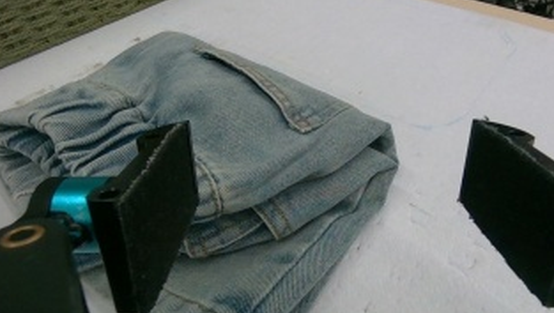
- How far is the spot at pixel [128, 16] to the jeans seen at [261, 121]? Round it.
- Around 0.30 metres, point to point.
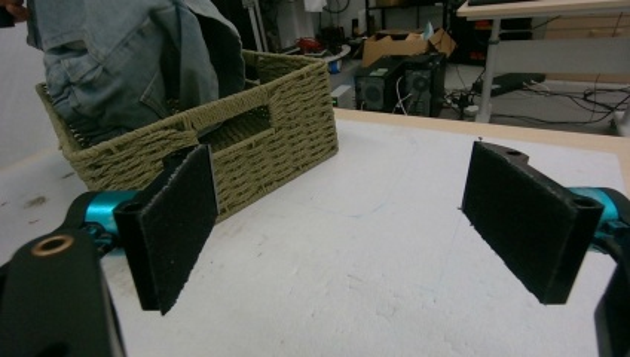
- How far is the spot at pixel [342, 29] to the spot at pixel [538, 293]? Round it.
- Around 3.51 metres, point to point.
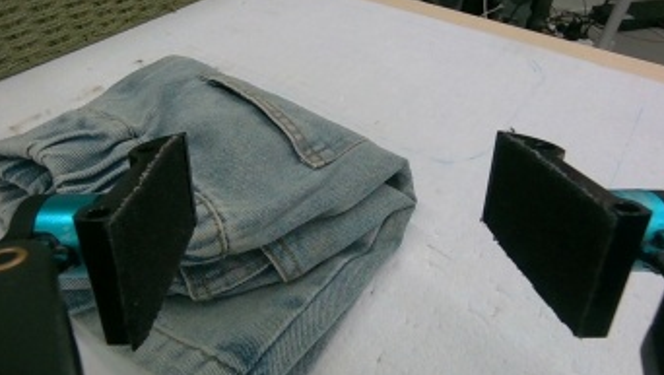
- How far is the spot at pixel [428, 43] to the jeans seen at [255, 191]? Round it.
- Around 0.28 metres, point to point.
